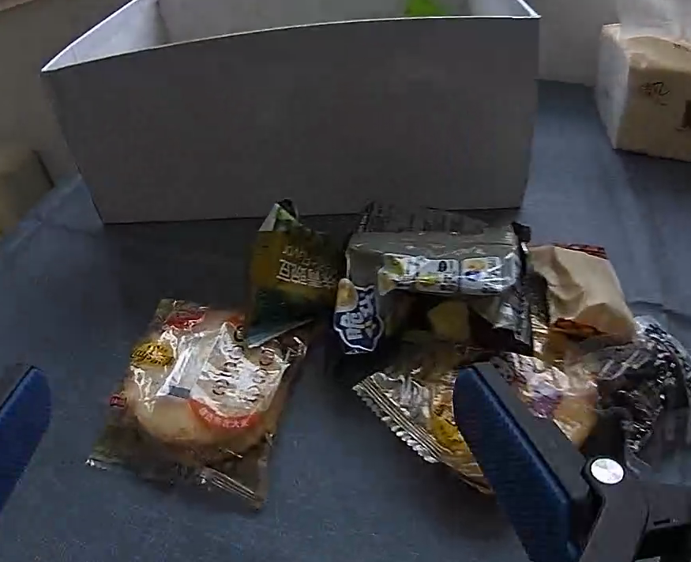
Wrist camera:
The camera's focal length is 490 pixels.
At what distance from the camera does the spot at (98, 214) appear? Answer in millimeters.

~318 millimeters

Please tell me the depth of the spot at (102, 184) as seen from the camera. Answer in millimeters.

~285 millimeters

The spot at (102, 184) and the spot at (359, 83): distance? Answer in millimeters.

~179 millimeters

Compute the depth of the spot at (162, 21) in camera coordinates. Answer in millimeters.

~387 millimeters

